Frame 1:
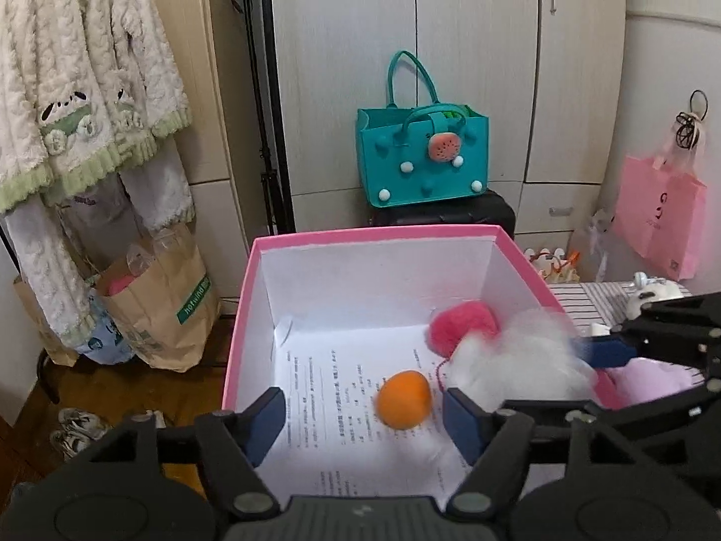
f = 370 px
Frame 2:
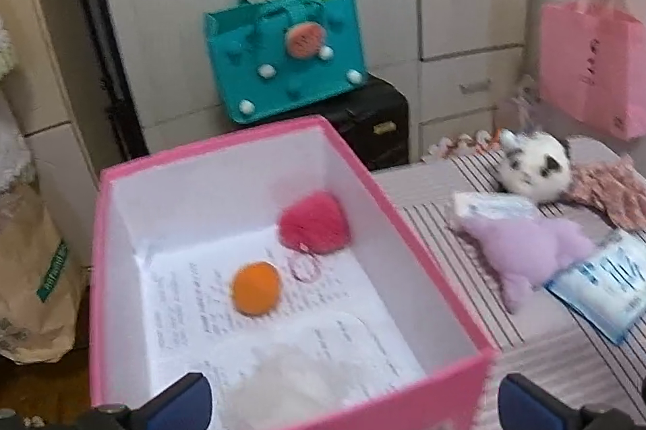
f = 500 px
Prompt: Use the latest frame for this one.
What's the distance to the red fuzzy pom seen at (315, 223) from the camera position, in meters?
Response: about 0.452 meters

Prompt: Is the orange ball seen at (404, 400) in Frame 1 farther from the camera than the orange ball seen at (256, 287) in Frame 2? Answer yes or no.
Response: no

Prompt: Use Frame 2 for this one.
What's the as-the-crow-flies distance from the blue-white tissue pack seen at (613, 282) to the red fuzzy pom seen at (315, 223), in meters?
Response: about 0.273 meters

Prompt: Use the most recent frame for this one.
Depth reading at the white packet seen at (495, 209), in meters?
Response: about 0.471 meters

